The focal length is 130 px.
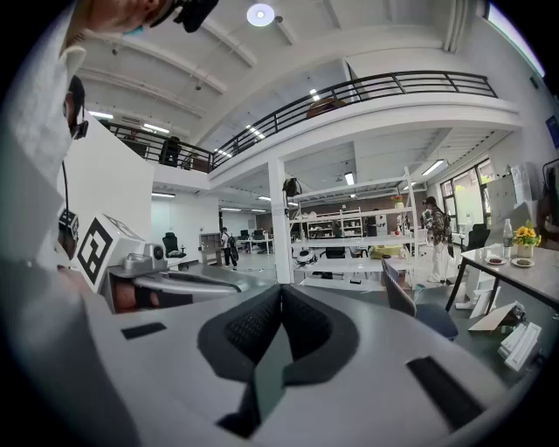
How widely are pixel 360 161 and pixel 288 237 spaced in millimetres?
2743

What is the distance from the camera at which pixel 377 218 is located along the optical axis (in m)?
5.568

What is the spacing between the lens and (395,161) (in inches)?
110.15

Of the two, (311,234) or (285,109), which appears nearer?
(285,109)

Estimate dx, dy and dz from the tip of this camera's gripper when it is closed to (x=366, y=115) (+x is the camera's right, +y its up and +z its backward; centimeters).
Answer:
(134.4, 165.4, -140.4)

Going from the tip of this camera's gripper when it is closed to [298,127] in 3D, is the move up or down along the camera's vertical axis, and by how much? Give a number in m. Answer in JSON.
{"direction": "up", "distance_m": 1.658}

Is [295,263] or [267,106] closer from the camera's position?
[295,263]

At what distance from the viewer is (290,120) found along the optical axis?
8.554 ft

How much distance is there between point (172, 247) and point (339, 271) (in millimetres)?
4803

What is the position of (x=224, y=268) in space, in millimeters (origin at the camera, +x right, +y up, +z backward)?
(-2053, -1852, -4508)

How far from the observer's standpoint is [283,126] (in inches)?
107.15

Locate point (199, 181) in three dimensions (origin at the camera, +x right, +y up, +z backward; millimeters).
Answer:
(-2509, 1169, -3647)

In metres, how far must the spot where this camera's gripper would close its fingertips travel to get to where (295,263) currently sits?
2.480

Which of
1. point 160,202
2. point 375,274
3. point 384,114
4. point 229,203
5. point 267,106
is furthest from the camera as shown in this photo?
point 229,203

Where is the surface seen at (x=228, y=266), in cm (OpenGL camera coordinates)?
(-196.5, -182.6, -464.2)

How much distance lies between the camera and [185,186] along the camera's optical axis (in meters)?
3.398

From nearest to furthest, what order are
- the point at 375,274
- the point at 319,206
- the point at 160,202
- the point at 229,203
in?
the point at 375,274
the point at 160,202
the point at 229,203
the point at 319,206

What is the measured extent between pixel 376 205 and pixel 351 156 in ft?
13.236

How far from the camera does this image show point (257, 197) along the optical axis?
17.347ft

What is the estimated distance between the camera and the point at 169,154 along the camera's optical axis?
9.843 ft

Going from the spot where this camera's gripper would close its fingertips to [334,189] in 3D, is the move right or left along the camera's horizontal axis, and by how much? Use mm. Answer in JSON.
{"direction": "right", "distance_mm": 867}

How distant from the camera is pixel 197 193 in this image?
452.0 cm

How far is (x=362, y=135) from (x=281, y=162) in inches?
61.10

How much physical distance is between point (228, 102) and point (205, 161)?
7.576ft

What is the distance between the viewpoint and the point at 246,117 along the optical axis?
4465mm

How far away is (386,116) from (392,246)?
7.276 feet

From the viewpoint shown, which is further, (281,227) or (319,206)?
(319,206)
